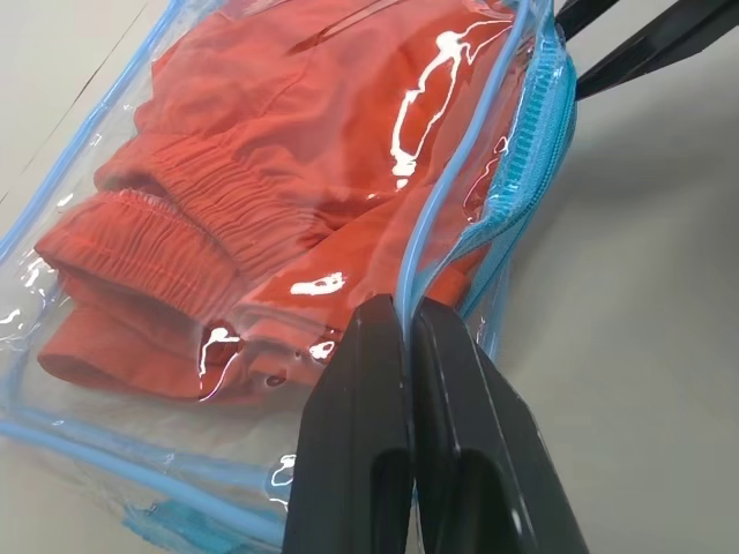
Prompt: Depth to pixel 461,395, please.
Response: 65mm

Prompt: Compute the depth of the blue zipper near 534,149 in camera coordinates.
Response: 117mm

Prompt: how far pixel 665,44 from the blue zipper near 534,149
Response: 68mm

